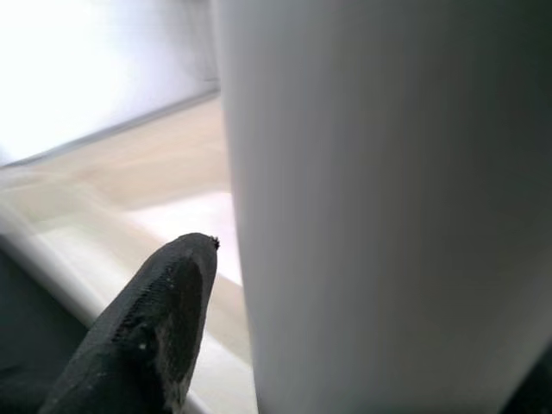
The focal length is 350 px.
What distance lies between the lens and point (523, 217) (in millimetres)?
73

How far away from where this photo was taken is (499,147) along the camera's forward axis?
6.8 cm

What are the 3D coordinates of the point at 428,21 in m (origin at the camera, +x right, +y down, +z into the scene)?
(0.029, -0.035, 0.067)

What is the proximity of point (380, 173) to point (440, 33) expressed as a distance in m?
0.03

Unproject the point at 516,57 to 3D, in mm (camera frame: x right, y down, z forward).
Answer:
(45, -27, 65)

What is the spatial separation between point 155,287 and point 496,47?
78 mm

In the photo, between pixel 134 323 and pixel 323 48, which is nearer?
pixel 134 323

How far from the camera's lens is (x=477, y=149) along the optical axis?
68 mm

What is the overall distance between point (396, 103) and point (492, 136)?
0.02 metres

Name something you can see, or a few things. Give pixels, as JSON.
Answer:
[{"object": "thick white leg", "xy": [388, 216]}]

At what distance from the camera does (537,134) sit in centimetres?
6.8

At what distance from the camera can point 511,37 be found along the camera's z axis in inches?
2.52

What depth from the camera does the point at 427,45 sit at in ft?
0.22

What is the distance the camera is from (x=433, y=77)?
0.07 metres

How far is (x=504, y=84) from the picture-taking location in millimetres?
66
